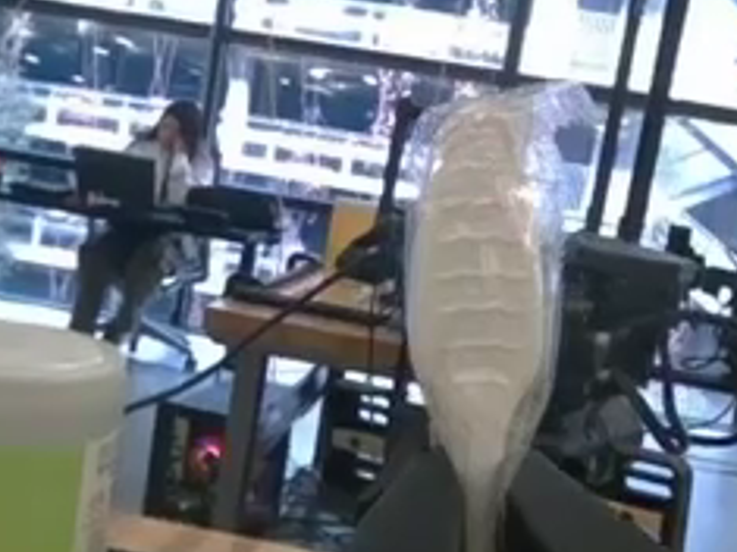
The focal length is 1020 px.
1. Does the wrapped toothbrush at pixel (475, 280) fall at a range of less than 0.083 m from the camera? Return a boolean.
false
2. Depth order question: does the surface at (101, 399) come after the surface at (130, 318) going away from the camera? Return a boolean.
false
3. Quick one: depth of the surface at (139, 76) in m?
About 4.48 m from the camera.
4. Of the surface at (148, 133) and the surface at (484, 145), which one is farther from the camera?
Looks like the surface at (148, 133).
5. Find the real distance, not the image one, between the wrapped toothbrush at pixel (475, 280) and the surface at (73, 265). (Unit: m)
I get 4.34 m.
